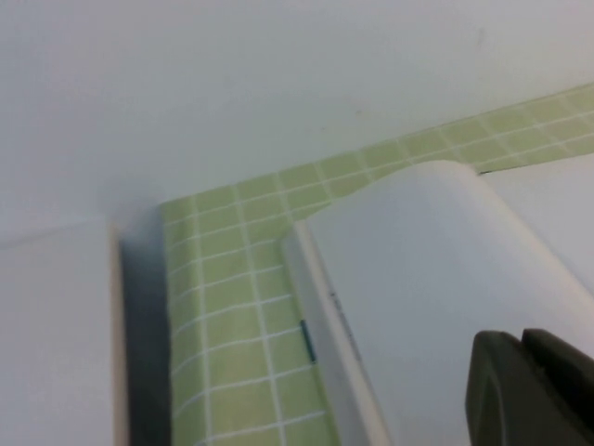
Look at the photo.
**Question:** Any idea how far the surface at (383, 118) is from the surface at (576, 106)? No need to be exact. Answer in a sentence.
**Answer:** The 3D distance between the surface at (383, 118) and the surface at (576, 106) comes to 21 cm.

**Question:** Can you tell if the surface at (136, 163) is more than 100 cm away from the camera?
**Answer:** No

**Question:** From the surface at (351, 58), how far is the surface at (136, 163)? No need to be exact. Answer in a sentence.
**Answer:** The 3D distance between the surface at (351, 58) and the surface at (136, 163) comes to 25 cm.

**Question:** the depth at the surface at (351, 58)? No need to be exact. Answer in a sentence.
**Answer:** The surface at (351, 58) lies at roughly 57 cm from the camera.

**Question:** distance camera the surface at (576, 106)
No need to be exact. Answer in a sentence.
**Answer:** The distance from the camera to the surface at (576, 106) comes out to 62 cm.

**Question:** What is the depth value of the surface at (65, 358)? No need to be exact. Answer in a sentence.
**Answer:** The range from the camera to the surface at (65, 358) is 47 cm.

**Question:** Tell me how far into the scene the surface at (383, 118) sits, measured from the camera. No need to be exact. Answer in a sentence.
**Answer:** Judging by eye, the surface at (383, 118) is 62 cm from the camera.

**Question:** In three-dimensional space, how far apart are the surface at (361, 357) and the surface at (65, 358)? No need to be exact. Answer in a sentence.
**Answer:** From the surface at (361, 357) to the surface at (65, 358) it is 25 cm.

